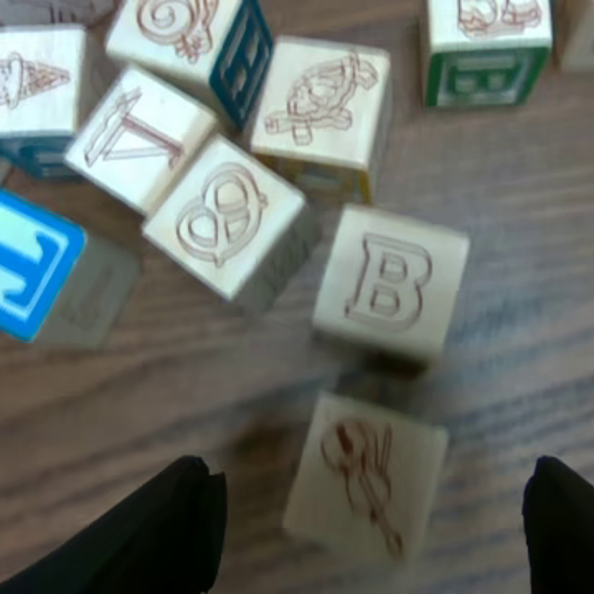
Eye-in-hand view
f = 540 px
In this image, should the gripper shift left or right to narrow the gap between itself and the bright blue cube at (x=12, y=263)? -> Left.
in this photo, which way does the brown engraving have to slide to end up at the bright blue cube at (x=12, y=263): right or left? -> Left.
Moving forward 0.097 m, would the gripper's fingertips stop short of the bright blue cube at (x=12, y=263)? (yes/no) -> No.
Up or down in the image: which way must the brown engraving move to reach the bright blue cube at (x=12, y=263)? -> Up.
